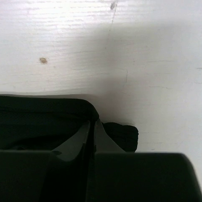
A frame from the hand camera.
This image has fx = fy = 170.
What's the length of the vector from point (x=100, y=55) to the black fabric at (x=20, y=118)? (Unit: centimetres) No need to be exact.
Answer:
The segment joining point (x=100, y=55) and the black fabric at (x=20, y=118) has a length of 10 centimetres.
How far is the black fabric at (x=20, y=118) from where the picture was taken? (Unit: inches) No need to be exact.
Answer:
Measured from the camera, the black fabric at (x=20, y=118) is 6 inches away.
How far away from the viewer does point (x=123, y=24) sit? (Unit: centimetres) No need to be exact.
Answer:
In camera coordinates, point (x=123, y=24) has a depth of 13 centimetres.
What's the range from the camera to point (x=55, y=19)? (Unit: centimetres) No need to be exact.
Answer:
Point (x=55, y=19) lies at roughly 13 centimetres from the camera.
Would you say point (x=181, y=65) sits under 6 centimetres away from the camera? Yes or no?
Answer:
No.
